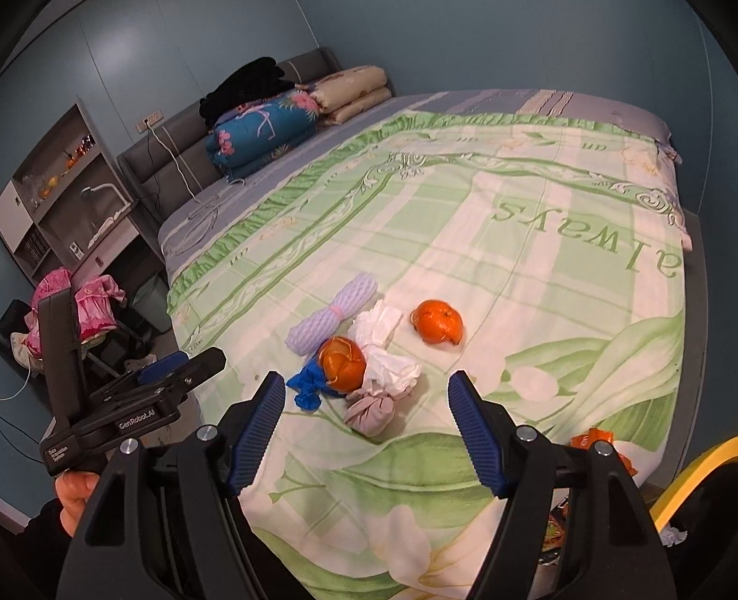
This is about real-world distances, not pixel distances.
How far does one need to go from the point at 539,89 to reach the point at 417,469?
1.678 metres

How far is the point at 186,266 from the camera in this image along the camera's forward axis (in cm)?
81.9

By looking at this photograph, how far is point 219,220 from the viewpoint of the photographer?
103.2 centimetres

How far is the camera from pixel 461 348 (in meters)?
0.313

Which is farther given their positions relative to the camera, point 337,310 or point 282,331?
point 282,331

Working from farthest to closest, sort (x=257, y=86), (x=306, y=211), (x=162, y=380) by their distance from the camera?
(x=257, y=86)
(x=306, y=211)
(x=162, y=380)

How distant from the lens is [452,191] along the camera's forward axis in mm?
533

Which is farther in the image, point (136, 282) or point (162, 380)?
point (136, 282)

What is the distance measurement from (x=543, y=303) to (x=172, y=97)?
2314 millimetres

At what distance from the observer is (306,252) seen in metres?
0.582

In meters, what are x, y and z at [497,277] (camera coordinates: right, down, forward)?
(0.172, -0.030, 0.361)

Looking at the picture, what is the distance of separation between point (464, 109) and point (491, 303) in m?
1.099

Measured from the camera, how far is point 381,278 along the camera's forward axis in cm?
44.3

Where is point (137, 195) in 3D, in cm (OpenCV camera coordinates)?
(-146.1, -65.8, 130.9)

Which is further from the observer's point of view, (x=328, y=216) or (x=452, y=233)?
(x=328, y=216)

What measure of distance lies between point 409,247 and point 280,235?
367mm

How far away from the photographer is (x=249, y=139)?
121.7 cm

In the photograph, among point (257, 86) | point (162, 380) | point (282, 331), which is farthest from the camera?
point (257, 86)

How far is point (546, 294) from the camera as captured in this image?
0.310 meters

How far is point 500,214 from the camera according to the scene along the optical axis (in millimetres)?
436

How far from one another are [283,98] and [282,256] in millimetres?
1253

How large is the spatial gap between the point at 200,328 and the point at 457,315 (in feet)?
1.629

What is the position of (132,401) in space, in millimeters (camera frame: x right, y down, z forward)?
(-139, 60, 121)
